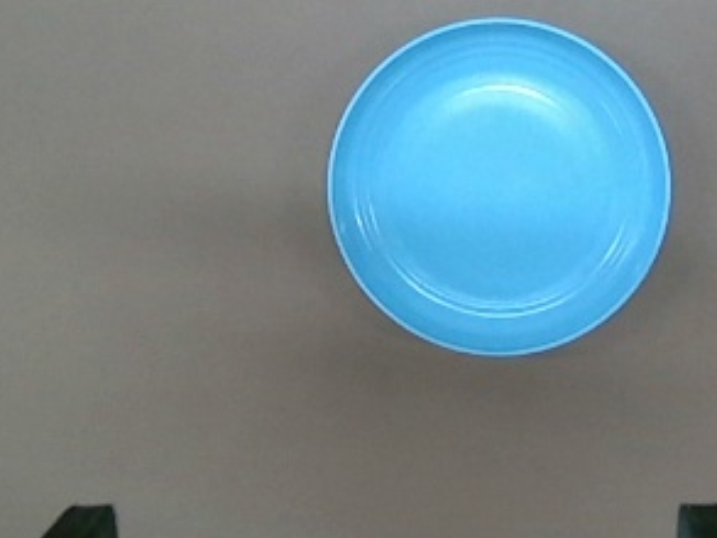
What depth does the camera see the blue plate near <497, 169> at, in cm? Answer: 56.3
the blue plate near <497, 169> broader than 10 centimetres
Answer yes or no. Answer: Yes
